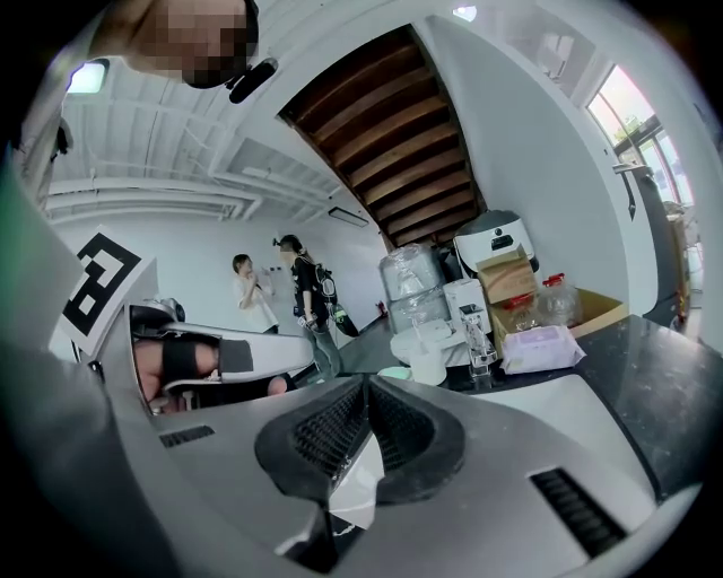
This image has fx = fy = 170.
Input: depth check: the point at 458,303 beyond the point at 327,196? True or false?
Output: False
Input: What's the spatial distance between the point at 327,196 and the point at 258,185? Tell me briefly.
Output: 3.7 feet or so.
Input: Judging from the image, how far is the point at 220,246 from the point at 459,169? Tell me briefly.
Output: About 9.6 feet, straight-line.
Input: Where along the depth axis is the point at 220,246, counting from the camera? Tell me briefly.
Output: Roughly 5.5 feet from the viewpoint.
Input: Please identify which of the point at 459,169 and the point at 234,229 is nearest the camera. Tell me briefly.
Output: Should be the point at 459,169.
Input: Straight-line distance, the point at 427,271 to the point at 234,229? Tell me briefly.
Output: roughly 7.7 feet
